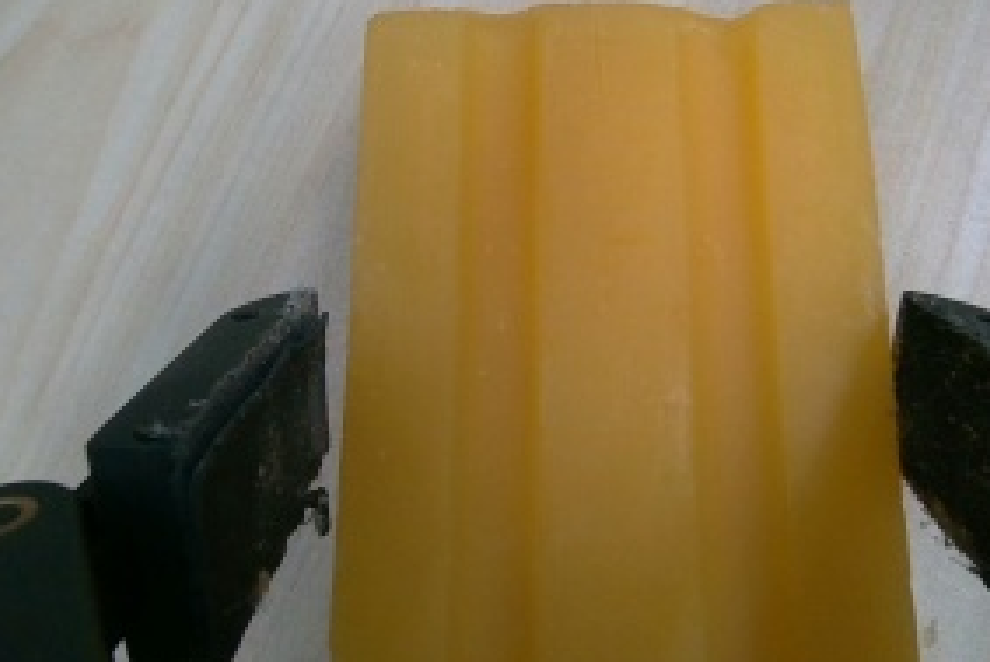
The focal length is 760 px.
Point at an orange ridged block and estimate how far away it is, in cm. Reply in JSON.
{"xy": [624, 523], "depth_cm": 9.3}
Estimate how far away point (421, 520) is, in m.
0.095
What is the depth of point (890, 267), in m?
0.129
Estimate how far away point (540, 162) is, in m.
0.104
